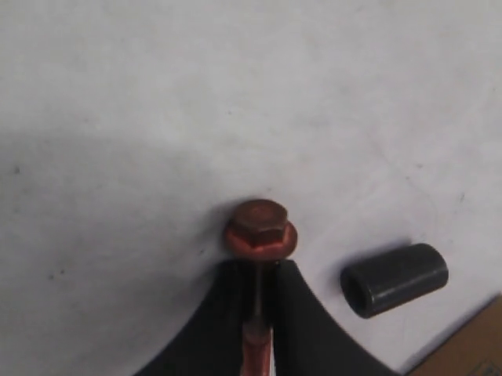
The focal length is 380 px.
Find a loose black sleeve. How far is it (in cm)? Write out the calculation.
Position in the image: (395, 279)
Edge pixels: (344, 296), (442, 257)
Size in the image = √((442 - 344)² + (296 - 257)²) = 105 px
Physical size ≈ 4.0 cm
Depth = focal length × physical size / size in the image = 380 × 4.0 / 105 = 14.5 cm
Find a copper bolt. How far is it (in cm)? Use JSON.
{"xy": [259, 229], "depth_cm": 10.1}
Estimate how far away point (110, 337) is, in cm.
12.1
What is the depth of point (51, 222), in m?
0.097
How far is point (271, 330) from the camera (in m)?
0.112
